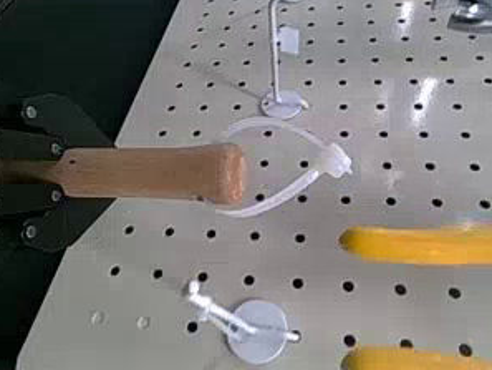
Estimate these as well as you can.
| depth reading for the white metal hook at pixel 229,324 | 0.197 m |
